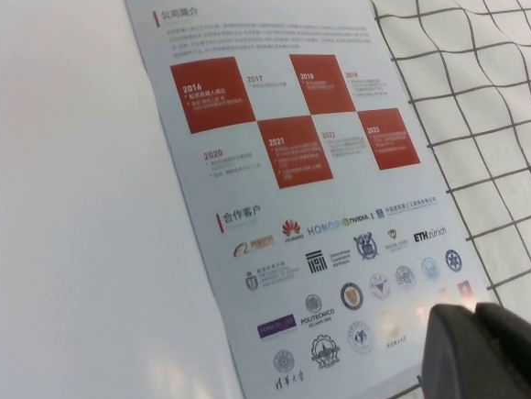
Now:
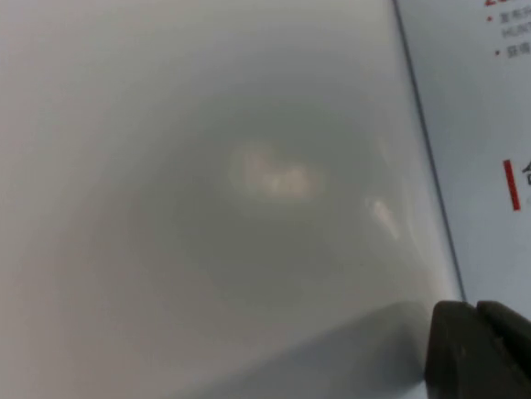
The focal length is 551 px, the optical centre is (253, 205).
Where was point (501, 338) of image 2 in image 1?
on the gripper
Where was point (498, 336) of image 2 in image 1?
on the gripper
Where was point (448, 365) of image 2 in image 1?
on the gripper
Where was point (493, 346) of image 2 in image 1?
on the gripper
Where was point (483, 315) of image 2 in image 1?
on the gripper
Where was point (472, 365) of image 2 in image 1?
on the gripper
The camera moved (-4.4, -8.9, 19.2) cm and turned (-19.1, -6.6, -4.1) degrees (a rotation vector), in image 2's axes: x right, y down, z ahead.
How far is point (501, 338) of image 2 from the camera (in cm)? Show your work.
Match in image 1: it moves with the camera, so can't triangulate
Estimated depth ≈ 9.4 cm
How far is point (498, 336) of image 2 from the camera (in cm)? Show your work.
Match in image 1: it moves with the camera, so can't triangulate
Estimated depth ≈ 9.5 cm
